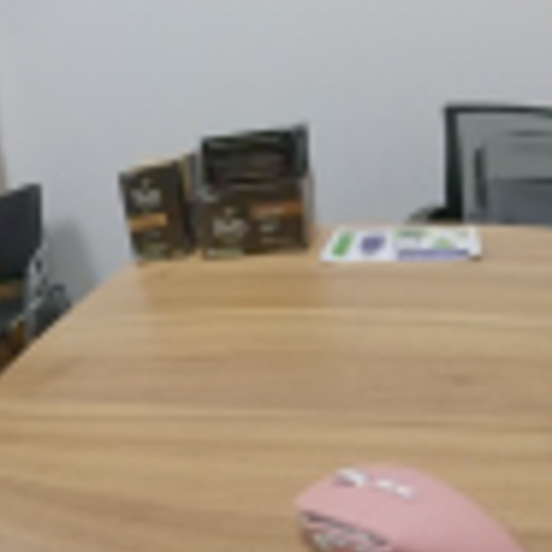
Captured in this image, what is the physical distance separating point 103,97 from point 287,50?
0.900 m

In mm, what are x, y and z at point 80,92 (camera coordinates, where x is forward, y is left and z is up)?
(2262, 984, 928)

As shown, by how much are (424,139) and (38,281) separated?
1.965 metres

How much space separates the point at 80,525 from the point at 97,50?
2365 millimetres

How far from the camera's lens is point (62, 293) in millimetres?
2715

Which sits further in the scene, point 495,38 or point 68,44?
point 68,44

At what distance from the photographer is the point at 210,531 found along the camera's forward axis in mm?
269

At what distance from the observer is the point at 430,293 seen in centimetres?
51.7

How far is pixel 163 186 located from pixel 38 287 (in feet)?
6.968

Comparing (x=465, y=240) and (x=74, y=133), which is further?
(x=74, y=133)

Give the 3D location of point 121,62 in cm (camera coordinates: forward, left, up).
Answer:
(214.1, 74.6, 99.9)

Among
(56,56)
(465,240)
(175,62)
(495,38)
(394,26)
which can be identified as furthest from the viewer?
(56,56)

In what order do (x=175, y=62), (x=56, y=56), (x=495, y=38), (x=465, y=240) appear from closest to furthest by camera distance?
(x=465, y=240) → (x=495, y=38) → (x=175, y=62) → (x=56, y=56)

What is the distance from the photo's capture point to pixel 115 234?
2456mm

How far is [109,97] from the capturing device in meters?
2.221

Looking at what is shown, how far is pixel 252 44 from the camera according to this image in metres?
1.930

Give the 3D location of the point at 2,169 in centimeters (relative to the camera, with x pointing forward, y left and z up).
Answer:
(257.2, 157.0, 68.9)

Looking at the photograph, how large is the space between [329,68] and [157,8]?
0.848 metres

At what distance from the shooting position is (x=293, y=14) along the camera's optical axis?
1.835 meters

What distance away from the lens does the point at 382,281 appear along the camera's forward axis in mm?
564

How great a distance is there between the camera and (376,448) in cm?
31.1

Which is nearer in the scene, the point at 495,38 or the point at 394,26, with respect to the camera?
the point at 495,38

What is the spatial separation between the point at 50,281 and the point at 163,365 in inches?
100.18
